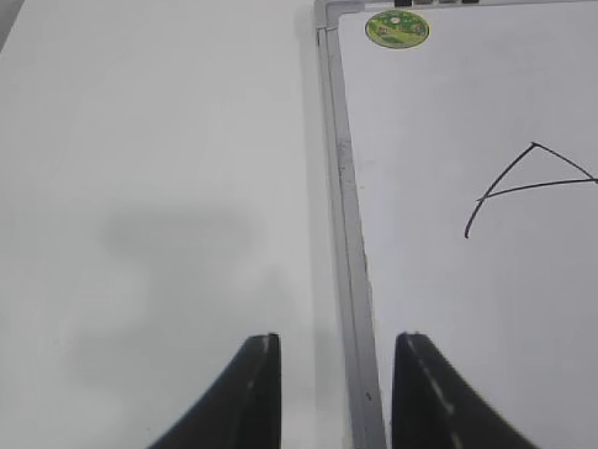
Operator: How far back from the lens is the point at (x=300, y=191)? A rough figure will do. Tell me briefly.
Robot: Looks like 41 centimeters.
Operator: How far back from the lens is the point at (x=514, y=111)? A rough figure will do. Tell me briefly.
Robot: Looks like 45 centimeters.
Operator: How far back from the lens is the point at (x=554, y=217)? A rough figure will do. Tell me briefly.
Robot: Looks like 39 centimeters.
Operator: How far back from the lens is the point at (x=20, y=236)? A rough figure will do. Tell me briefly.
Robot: Looks like 40 centimeters.
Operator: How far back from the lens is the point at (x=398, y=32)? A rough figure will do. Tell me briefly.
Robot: Looks like 52 centimeters.
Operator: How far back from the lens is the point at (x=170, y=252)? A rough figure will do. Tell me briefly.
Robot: Looks like 38 centimeters.
